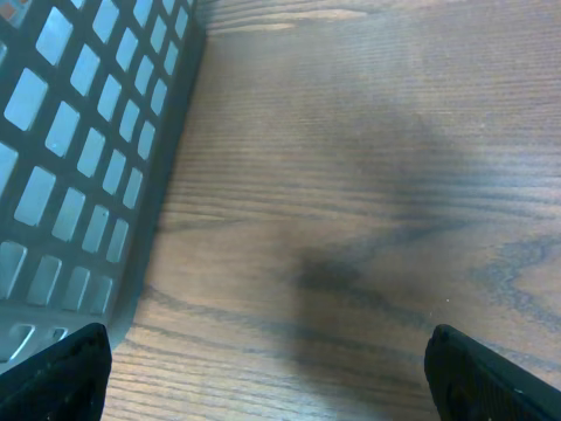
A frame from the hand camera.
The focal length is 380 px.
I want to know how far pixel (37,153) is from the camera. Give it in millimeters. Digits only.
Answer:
157
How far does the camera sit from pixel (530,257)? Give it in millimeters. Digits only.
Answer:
211
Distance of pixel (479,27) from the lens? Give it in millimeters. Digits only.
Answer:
274
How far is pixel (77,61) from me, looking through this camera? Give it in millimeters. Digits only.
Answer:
179
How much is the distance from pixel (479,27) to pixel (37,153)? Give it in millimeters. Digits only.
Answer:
292
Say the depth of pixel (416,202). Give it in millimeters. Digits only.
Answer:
237
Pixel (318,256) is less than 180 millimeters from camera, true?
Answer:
No
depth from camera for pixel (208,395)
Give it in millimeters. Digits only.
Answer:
224
